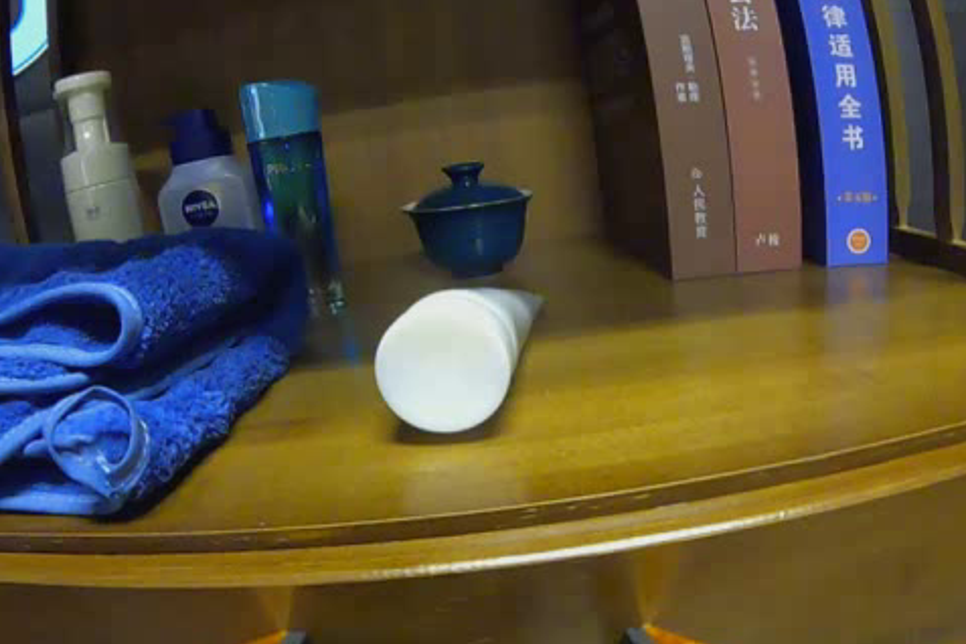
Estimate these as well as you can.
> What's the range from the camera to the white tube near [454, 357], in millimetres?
About 172 mm.
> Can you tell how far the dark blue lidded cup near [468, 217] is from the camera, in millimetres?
I'd estimate 342 mm.
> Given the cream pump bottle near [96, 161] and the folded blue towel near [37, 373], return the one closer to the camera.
The folded blue towel is closer.
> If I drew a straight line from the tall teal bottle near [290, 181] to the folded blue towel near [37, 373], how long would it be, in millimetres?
Approximately 198 mm.
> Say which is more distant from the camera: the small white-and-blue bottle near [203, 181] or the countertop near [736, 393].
The small white-and-blue bottle sits farther back.
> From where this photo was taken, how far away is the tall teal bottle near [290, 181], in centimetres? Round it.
32 cm, roughly.
